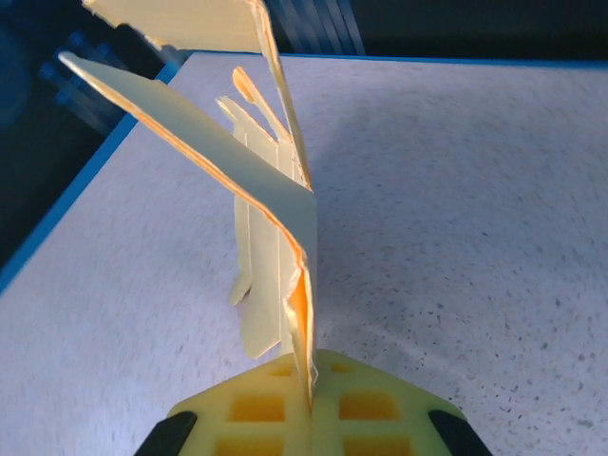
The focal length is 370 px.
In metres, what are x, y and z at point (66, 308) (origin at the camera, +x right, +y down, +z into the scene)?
(-0.322, 0.103, 0.495)

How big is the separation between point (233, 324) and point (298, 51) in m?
0.421

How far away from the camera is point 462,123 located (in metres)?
0.361

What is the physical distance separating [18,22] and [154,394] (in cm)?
59.6

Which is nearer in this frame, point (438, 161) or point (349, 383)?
point (349, 383)

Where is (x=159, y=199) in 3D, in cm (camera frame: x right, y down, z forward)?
(-20.5, -4.5, 52.1)

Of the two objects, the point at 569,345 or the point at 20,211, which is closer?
the point at 569,345

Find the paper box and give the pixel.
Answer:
(275, 218)

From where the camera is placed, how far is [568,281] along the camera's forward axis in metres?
0.259

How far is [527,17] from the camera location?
345mm

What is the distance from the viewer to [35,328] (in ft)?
1.654

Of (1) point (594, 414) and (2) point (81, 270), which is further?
(2) point (81, 270)

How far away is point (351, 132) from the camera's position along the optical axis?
0.419 meters

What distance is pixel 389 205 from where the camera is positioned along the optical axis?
13.88 inches

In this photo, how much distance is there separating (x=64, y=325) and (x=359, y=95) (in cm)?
47.6

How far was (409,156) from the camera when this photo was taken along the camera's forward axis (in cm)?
36.9

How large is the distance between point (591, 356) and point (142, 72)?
80.1cm

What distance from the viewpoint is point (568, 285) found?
25.8cm
